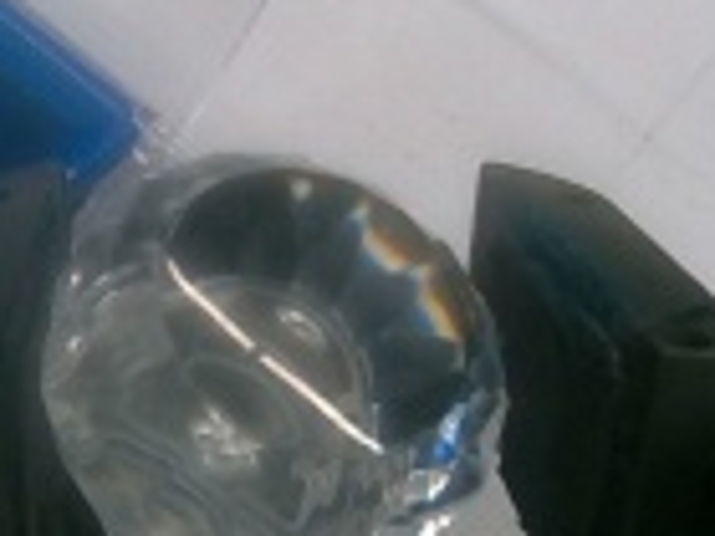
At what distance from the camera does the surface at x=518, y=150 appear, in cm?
18.9cm

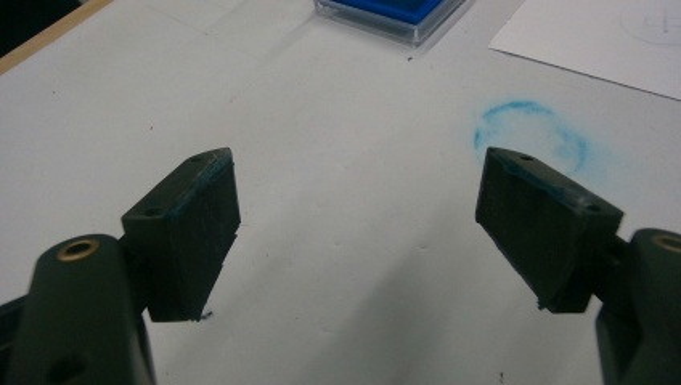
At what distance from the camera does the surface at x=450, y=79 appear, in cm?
18.7cm

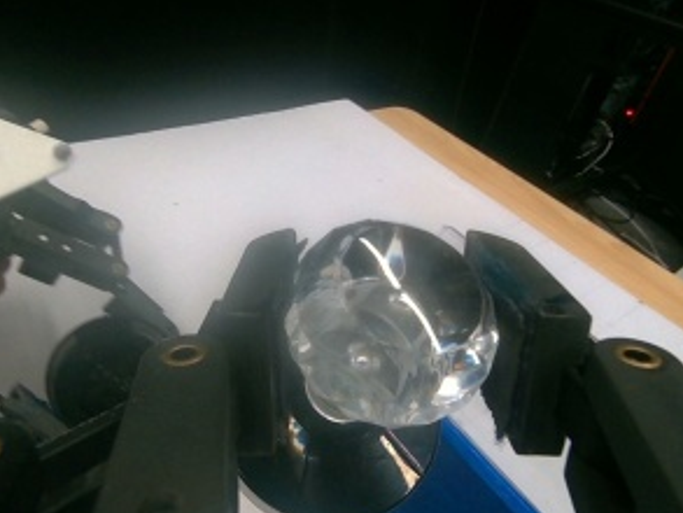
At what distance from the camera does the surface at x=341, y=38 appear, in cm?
140.2cm

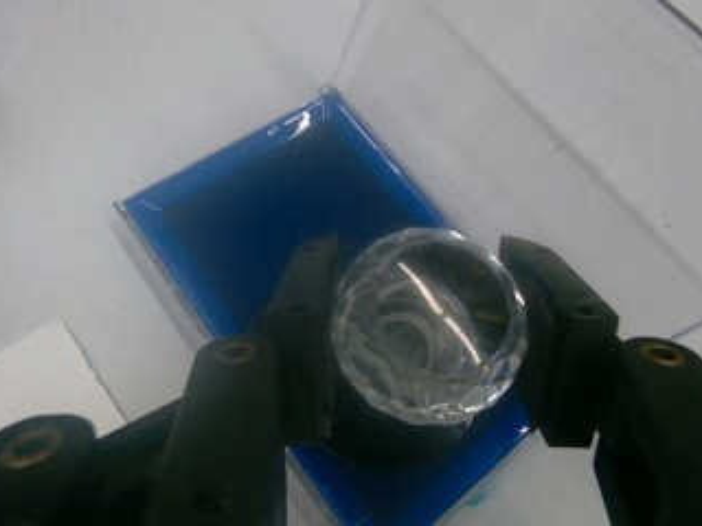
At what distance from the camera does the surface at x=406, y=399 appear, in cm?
8.1cm

